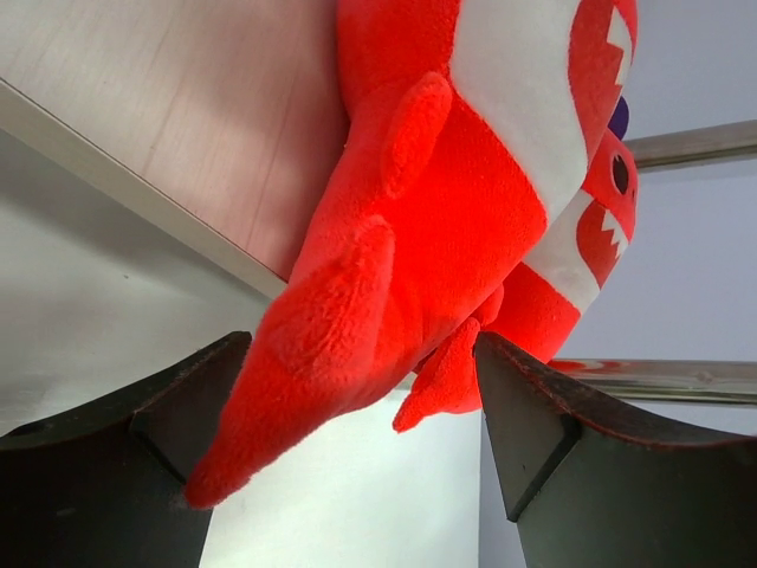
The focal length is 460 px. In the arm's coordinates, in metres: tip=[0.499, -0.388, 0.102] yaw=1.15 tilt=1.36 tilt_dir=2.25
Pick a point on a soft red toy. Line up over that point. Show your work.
Soft red toy: at (479, 101)
Spot straight below the gripper: (363, 341)
Error right in the image ≈ -0.011 m (measured parallel to the ground, though from here the point appears right of the landing spot)
Error up in the image ≈ 0.067 m
Image right, in the arm's axes = (cos(yaw), sin(yaw)) = (cos(1.15), sin(1.15)) = (0.408, 0.913)
Image up, in the arm's axes = (-sin(yaw), cos(yaw)) = (-0.913, 0.408)
Move = error right * image right + error up * image up = -0.011 * (0.408, 0.913) + 0.067 * (-0.913, 0.408) = (-0.066, 0.017) m
New position = tip + move = (0.499, -0.388) + (-0.066, 0.017) = (0.433, -0.371) m
Length of the move = sqrt((-0.066)^2 + 0.017^2) = 0.068 m
Lined up before moving (within 0.02 m)? 0.068 >= 0.02, so no
